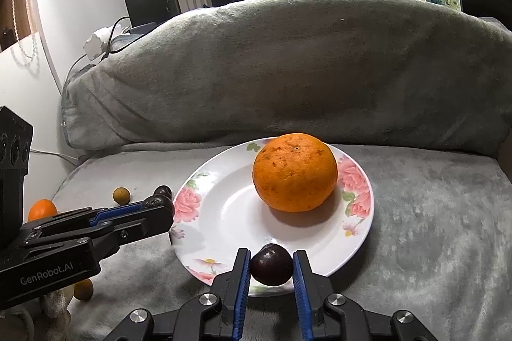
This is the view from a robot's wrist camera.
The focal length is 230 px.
The width across the dark purple round fruit located at (272,266) works out to 2.2 cm.
A grasp on the small orange fruit located at (295,169) requires a jaw opening of about 6.9 cm.
